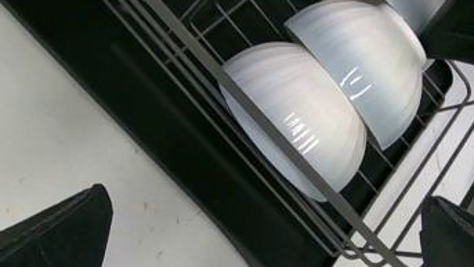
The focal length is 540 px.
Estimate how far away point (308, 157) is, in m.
0.326
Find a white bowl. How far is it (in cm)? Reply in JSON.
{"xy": [362, 43], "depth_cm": 35.0}
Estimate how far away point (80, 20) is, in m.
0.381
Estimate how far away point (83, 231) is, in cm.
13.0
